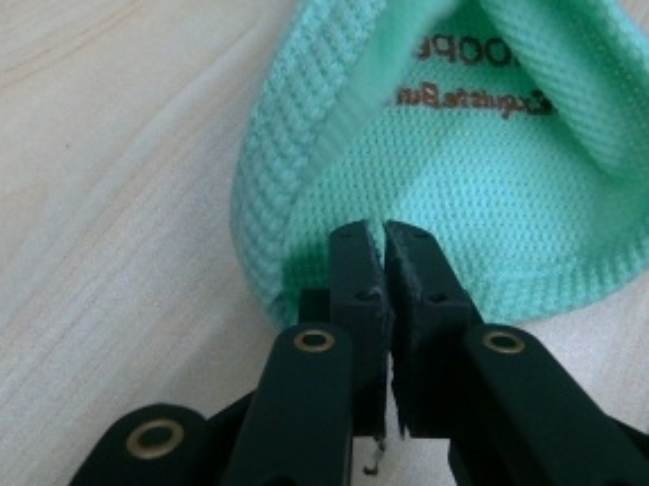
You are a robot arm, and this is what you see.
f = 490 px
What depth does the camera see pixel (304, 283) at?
Looks like 9.7 centimetres.
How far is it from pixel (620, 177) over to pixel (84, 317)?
Roughly 12.2 centimetres.
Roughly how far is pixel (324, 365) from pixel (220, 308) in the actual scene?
Roughly 5.2 centimetres.
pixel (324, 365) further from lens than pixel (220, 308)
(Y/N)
N
